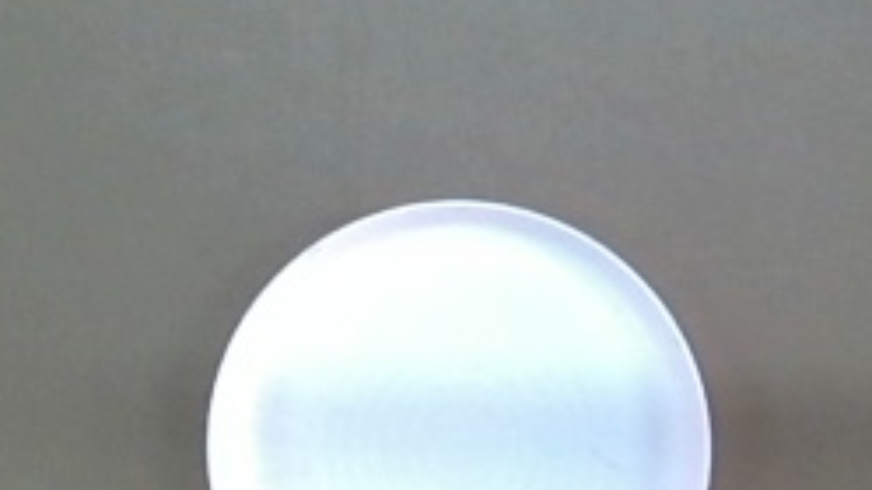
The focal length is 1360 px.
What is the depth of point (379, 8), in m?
0.493
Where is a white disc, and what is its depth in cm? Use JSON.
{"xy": [457, 442], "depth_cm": 51.2}
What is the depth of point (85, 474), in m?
0.521
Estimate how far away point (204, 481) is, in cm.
52.1
